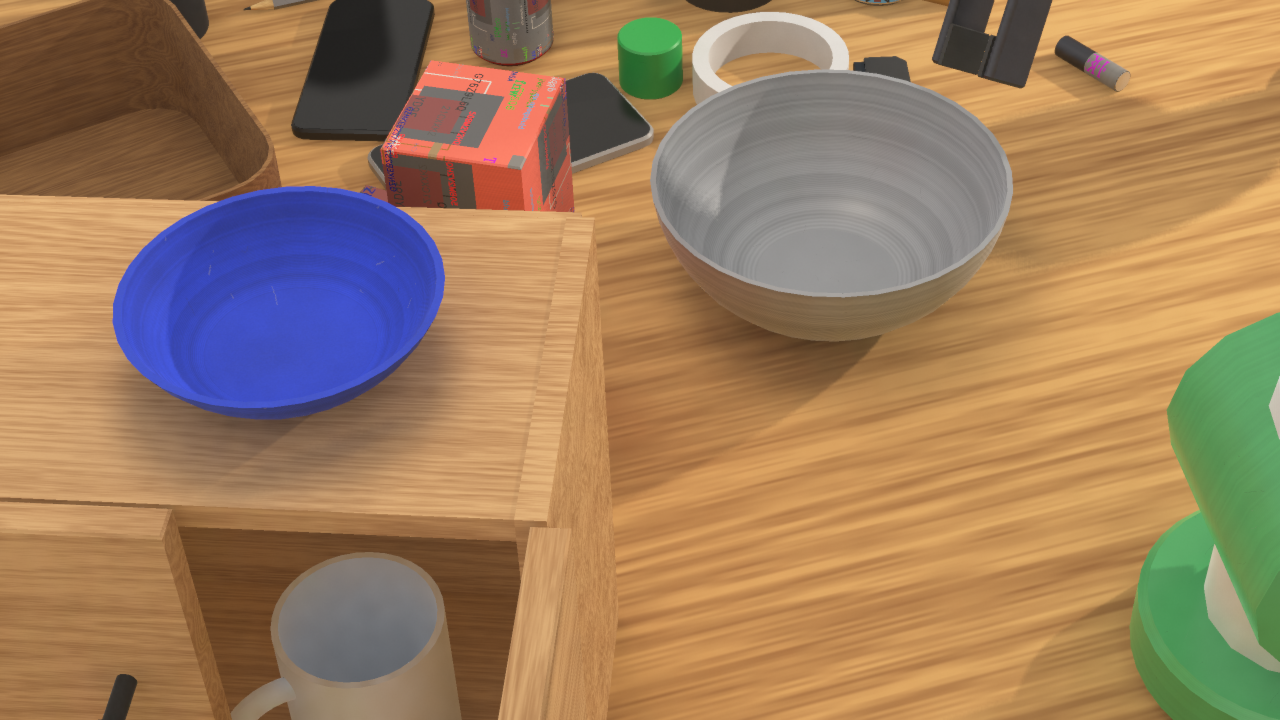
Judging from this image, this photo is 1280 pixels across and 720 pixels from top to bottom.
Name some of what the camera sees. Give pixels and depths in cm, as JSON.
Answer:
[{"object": "cylinder", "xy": [650, 58], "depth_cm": 123.8}, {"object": "phone", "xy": [363, 69], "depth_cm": 127.9}]

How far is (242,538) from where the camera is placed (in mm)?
953

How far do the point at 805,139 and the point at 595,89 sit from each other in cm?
15.6

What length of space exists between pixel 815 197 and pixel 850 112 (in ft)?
0.171

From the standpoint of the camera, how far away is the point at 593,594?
84.9 centimetres

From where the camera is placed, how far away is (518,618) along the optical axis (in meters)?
0.657

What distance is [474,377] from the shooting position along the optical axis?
0.738 m

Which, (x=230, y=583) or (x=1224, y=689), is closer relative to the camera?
(x=1224, y=689)

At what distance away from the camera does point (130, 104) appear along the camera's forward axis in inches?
49.57

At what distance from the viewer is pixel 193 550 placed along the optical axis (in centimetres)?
96.3

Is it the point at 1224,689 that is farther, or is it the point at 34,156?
the point at 34,156

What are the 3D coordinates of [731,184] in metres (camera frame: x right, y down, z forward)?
(0.052, -0.099, 1.156)

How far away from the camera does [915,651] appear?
94.8cm

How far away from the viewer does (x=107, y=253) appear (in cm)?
79.4

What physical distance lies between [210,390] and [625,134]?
1.759 ft

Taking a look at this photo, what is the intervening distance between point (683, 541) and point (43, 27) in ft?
1.661

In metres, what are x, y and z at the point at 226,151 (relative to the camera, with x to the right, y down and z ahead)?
(-0.244, -0.123, 1.207)

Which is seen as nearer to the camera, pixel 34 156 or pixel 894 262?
pixel 894 262
